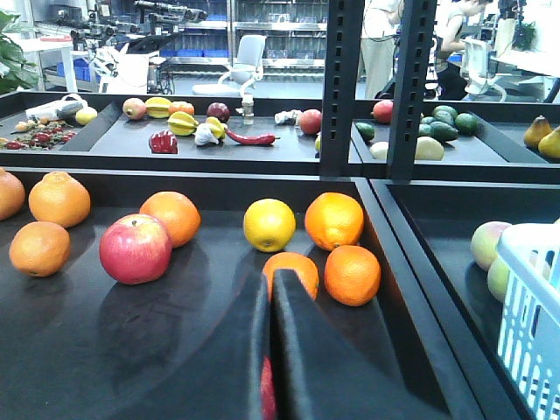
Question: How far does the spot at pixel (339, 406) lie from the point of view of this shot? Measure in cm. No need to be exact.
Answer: In camera coordinates, the spot at pixel (339, 406) has a depth of 7 centimeters.

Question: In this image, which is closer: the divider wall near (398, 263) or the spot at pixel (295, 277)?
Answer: Looking at the divider wall near (398, 263) and the spot at pixel (295, 277), the camera sits closer to the spot at pixel (295, 277).

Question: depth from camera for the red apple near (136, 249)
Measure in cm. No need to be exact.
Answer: From the lens, the red apple near (136, 249) is about 57 centimeters away.

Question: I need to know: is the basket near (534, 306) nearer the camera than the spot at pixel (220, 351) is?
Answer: No

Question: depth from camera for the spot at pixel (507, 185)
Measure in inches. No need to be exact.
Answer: From where the picture was taken, the spot at pixel (507, 185) is about 32 inches away.

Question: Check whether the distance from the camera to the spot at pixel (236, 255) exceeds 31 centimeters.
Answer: Yes

